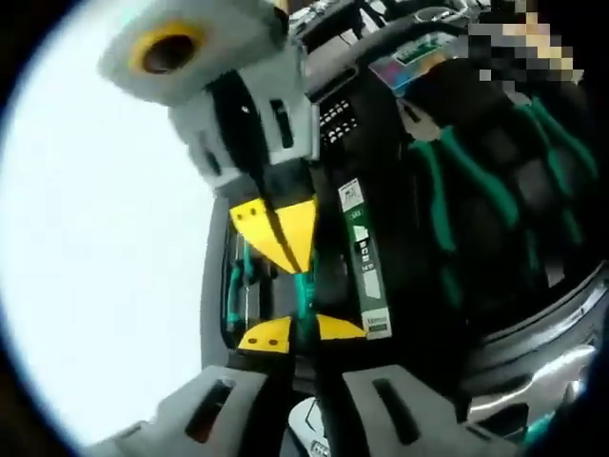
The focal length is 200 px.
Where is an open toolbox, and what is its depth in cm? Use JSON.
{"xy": [214, 286], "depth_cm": 30.9}
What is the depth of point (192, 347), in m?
0.317
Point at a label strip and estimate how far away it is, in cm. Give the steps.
Position in the image: (364, 257)
Edge pixels: (352, 261), (378, 256)
Span in pixels = sqrt((378 - 352)**2 + (261 - 256)**2) = 26 px
Actual span ~ 1.5 cm
Depth = focal length * actual span / span in pixels = 200 * 1.5 / 26 = 11.5 cm
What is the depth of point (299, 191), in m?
0.101
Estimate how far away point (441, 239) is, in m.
0.083
